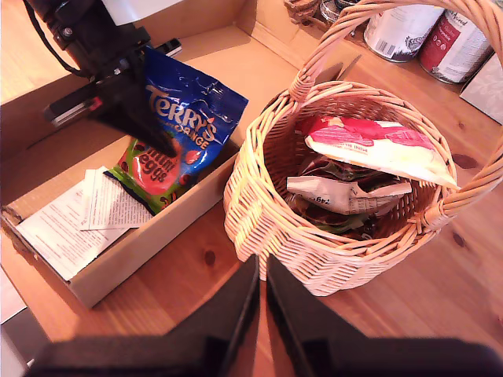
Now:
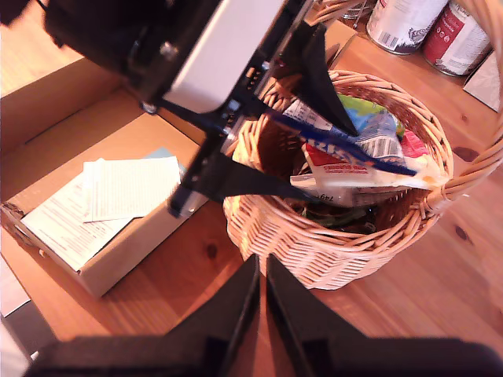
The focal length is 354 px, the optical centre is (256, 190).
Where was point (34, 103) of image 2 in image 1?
[33, 110]
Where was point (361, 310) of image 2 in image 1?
[359, 317]
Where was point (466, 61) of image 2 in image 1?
[462, 69]
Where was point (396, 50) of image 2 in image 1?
[393, 58]
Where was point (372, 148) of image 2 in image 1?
moved
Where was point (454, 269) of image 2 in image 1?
[452, 276]
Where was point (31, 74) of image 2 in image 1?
[30, 82]
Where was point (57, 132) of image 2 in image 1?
[56, 139]
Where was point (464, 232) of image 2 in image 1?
[462, 238]
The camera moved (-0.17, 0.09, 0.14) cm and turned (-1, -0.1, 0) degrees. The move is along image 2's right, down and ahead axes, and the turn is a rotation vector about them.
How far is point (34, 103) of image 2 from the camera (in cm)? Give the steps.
Match in image 1: (33, 110)
Lens distortion: small
With the camera's turn undone = (33, 110) rotated by (1, 0.1, 0) degrees = (33, 104)
Shift in x = 33 - 34 = -1 px, too small to triangulate
Depth by eye ~ 37.2 cm
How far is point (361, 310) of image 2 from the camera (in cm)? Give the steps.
Match in image 1: (359, 317)
Lens distortion: small
With the camera's turn undone = (359, 317) rotated by (1, 0.1, 0) degrees = (359, 310)
Shift in x = 359 - 361 = -2 px, too small to triangulate
Depth by eye ~ 36.0 cm
